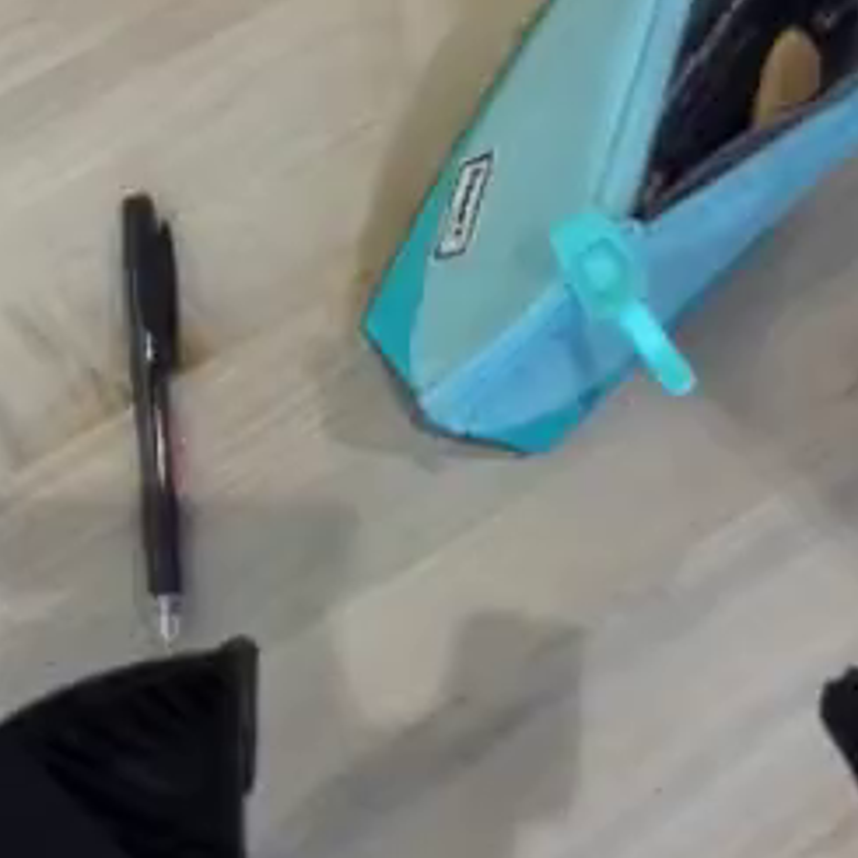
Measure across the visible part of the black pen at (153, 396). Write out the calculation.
Actual span ≈ 14.0 cm
Edge pixels: (149, 197), (158, 635)
Span in pixels = √((158 − 149)² + (635 − 197)²) = 438 px
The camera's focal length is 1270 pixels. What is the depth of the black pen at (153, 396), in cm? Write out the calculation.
Depth = focal length × actual span ÷ span in pixels = 1270 × 14.0 ÷ 438 = 40.6 cm
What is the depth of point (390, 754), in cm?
42.1
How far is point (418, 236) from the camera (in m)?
0.407
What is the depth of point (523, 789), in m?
0.428
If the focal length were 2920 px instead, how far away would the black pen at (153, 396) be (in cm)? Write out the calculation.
Depth = focal length × actual span ÷ span in pixels = 2920 × 14.0 ÷ 438 = 93.3 cm
